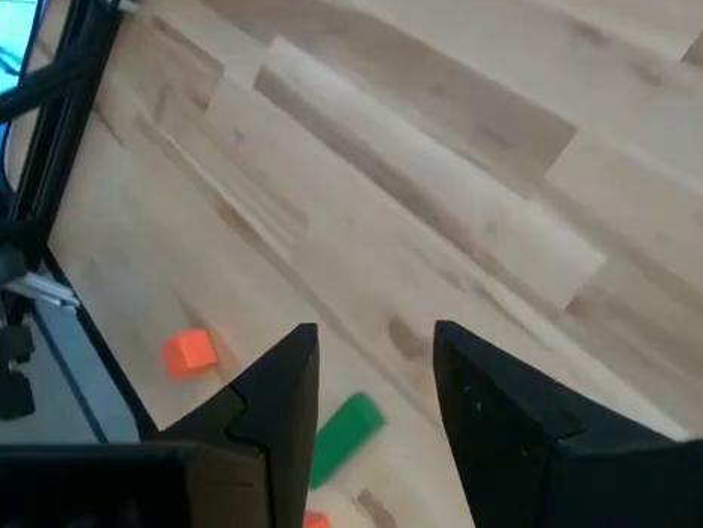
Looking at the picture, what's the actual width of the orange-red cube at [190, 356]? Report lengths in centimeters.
3.9 centimetres
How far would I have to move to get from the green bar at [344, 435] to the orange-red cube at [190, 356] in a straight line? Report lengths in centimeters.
14.9 centimetres
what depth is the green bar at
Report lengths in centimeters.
32.4 centimetres
